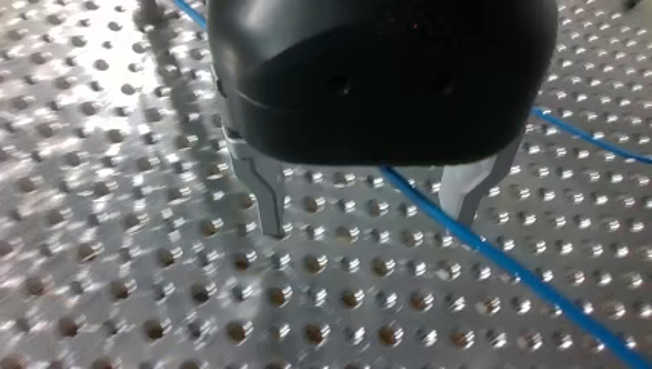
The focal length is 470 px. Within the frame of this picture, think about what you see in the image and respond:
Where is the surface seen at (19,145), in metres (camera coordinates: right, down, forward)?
(-0.130, -0.022, 0.196)

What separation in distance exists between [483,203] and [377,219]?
0.053 metres

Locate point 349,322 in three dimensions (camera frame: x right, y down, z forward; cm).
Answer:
(0.7, 4.7, 17.8)

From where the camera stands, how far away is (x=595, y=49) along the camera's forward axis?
0.983ft

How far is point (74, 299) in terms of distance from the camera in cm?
16.7

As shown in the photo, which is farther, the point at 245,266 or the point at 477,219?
the point at 477,219

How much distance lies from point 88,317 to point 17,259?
3.6cm

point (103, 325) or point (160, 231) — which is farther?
point (160, 231)

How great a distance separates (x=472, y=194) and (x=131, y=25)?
0.197 m

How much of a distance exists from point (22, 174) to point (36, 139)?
18mm

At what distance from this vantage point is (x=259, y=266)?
0.184m

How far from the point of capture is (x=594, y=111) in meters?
0.266

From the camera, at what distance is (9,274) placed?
168 mm

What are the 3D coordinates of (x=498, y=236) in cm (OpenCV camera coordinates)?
(7.5, 1.7, 21.0)

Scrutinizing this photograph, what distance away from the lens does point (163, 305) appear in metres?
0.171

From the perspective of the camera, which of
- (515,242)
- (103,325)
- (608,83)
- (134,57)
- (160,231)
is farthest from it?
(608,83)

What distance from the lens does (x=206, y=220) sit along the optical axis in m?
0.191

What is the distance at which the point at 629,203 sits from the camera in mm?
234

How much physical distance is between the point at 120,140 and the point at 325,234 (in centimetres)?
9.9

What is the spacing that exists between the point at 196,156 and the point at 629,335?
19.9 centimetres

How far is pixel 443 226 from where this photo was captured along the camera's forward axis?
209 millimetres

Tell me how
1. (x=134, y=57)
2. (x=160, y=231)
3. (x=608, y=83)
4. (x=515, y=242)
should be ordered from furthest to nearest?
(x=608, y=83) → (x=134, y=57) → (x=515, y=242) → (x=160, y=231)

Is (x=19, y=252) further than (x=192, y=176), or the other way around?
(x=192, y=176)
